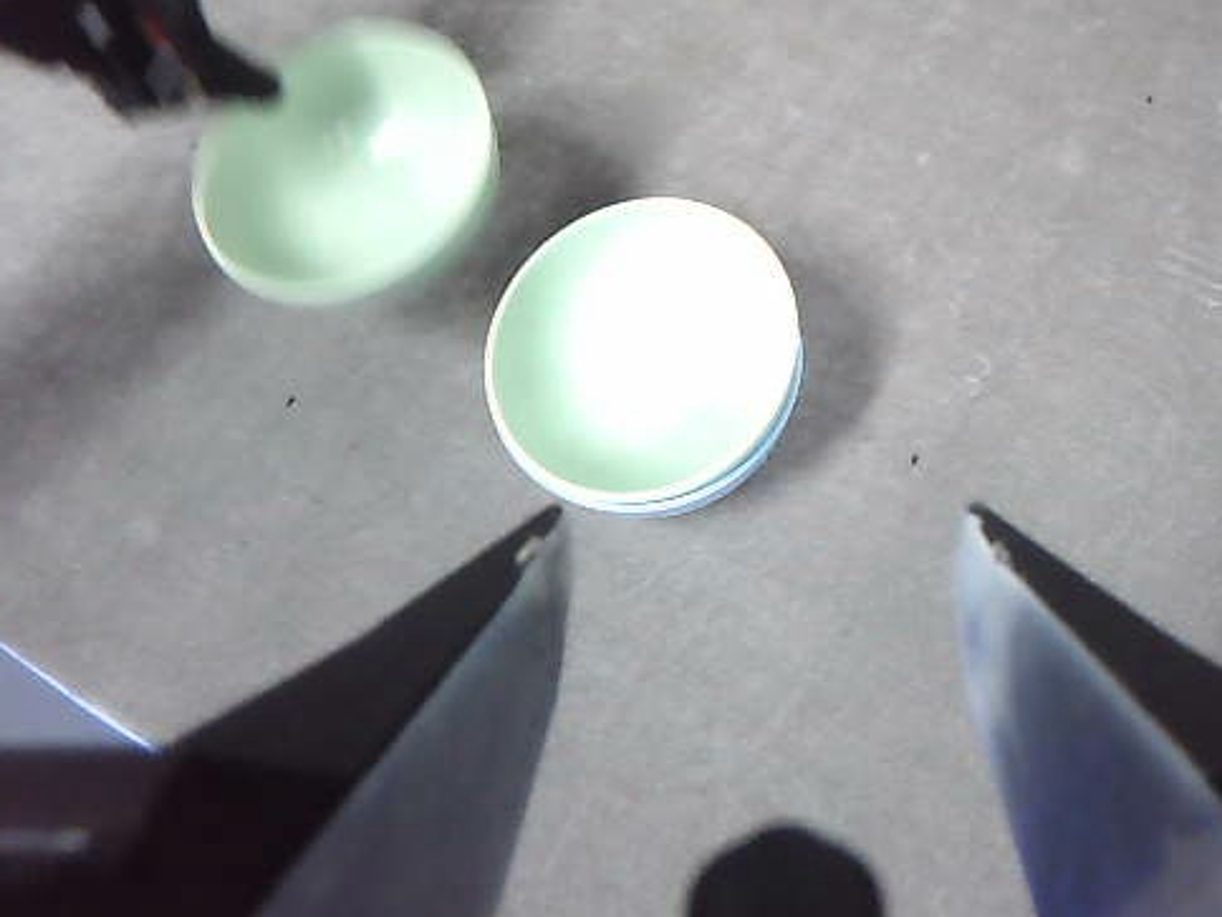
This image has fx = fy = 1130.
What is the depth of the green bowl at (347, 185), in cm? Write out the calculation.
Physical size ≈ 14.1 cm
Edge pixels: (224, 268), (473, 74)
Apparent size = √((473 - 224)² + (268 - 74)²) = 316 px
Distance = focal length · physical size / apparent size = 1130 · 14.1 / 316 = 50.4 cm
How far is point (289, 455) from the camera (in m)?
0.54
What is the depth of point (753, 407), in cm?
51.9
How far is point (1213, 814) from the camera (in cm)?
7.7
